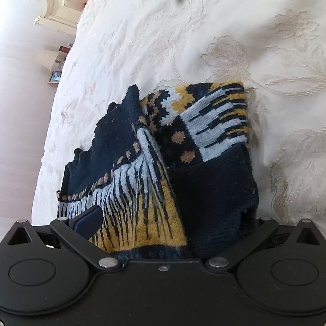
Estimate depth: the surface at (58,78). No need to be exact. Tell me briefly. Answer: Looks like 1556 mm.
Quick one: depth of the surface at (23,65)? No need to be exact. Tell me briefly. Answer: About 1311 mm from the camera.
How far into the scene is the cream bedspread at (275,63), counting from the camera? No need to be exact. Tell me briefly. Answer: Roughly 97 mm from the viewpoint.
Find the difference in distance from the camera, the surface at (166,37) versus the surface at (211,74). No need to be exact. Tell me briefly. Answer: by 59 mm
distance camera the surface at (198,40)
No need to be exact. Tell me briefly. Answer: 158 mm.
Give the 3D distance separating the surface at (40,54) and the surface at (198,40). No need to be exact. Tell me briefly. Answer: My estimate is 1995 mm.
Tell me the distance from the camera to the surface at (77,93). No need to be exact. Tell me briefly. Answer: The camera is 527 mm from the surface at (77,93).
